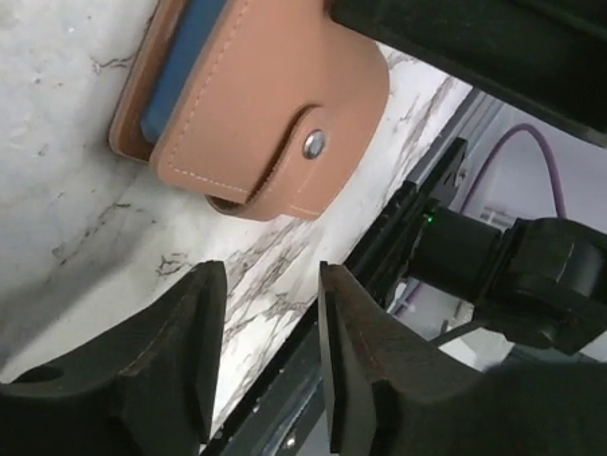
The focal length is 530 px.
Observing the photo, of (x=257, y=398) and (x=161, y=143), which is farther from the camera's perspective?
(x=257, y=398)

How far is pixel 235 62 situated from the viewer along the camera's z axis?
0.405 ft

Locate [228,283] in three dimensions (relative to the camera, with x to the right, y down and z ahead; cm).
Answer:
(-3.0, 2.2, 21.2)

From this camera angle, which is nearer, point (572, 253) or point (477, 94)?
point (572, 253)

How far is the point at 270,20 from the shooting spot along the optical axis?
0.13m

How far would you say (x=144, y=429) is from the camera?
0.249ft

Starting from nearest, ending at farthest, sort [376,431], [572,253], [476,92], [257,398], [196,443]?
[376,431], [196,443], [257,398], [572,253], [476,92]

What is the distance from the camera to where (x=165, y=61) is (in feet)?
0.42

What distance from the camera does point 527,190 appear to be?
69.2cm

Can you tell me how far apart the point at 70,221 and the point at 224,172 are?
41 mm

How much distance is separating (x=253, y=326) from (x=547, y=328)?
208 mm

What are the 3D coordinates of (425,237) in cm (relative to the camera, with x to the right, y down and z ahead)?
(9.1, 0.7, 39.9)

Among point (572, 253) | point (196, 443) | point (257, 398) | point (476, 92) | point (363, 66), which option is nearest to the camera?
point (196, 443)

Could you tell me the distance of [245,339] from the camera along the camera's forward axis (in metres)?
0.25

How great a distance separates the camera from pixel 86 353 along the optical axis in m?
0.08

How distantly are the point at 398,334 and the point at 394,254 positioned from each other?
29.9cm

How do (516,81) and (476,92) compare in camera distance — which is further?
(476,92)

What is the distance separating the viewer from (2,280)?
118 millimetres

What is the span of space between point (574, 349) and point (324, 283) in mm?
295

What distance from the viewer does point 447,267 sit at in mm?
393

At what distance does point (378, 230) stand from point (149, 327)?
0.27 metres

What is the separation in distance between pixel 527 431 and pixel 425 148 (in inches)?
14.47

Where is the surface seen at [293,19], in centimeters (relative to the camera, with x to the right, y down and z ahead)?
(-0.3, -5.3, 13.3)
